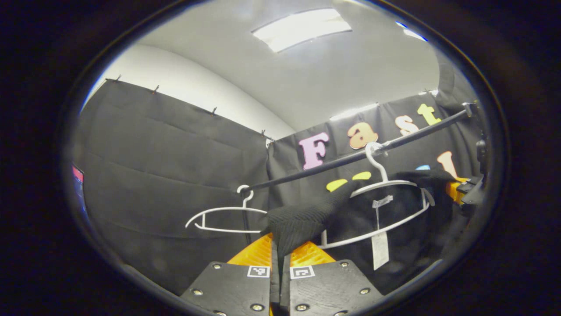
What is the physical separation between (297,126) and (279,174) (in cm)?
208.0

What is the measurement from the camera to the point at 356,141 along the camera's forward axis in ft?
3.166

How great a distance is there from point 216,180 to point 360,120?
124.6 cm

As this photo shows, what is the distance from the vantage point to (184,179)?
71.3 cm

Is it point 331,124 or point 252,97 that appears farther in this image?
point 252,97

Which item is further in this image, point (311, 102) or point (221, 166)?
point (311, 102)

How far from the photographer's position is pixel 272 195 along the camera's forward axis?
1147 millimetres

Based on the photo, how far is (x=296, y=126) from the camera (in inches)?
119.11

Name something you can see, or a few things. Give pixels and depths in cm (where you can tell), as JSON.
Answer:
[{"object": "black garment", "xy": [302, 221], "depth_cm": 11.9}, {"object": "white hanger", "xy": [385, 184]}]

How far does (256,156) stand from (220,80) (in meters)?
1.680

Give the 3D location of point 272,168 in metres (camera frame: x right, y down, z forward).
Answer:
(-0.076, 0.098, 1.311)

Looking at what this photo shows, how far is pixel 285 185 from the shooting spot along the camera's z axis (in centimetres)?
114.2

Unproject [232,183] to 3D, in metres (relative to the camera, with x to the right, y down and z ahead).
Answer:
(-0.348, 0.201, 0.972)

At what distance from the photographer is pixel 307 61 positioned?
1588 millimetres

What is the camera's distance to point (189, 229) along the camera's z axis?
0.590 meters

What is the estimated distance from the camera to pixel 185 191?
0.678 m

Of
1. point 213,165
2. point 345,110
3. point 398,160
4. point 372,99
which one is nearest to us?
point 398,160

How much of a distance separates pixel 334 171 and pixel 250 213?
0.711m
